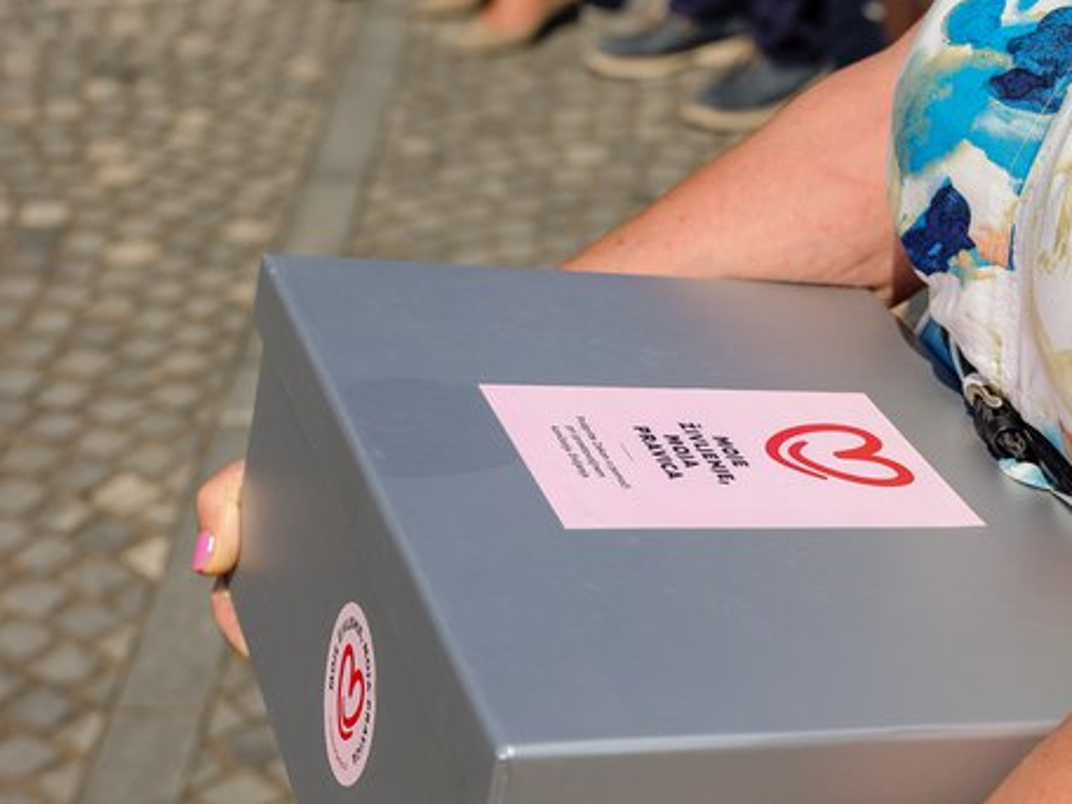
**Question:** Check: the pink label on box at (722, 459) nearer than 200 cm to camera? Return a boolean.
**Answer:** true

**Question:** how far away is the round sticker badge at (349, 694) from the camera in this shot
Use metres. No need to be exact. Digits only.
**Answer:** 1.26

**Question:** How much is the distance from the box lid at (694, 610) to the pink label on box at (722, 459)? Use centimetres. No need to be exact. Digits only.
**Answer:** 12

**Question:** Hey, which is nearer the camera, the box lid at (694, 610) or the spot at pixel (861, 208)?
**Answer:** box lid at (694, 610)

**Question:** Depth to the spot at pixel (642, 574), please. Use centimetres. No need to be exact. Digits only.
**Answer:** 119

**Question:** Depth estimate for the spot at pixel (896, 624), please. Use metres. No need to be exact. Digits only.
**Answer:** 1.20

